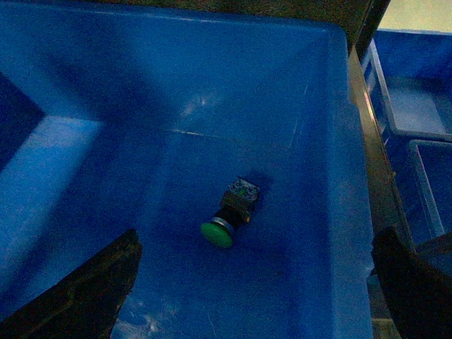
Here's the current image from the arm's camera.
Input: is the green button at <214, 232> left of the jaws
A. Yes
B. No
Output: A.
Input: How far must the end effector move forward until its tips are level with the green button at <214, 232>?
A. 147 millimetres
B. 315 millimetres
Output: A.
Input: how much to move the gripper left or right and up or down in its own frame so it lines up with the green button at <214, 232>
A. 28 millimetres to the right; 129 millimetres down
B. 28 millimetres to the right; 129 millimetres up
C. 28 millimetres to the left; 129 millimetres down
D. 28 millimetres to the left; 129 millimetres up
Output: C.
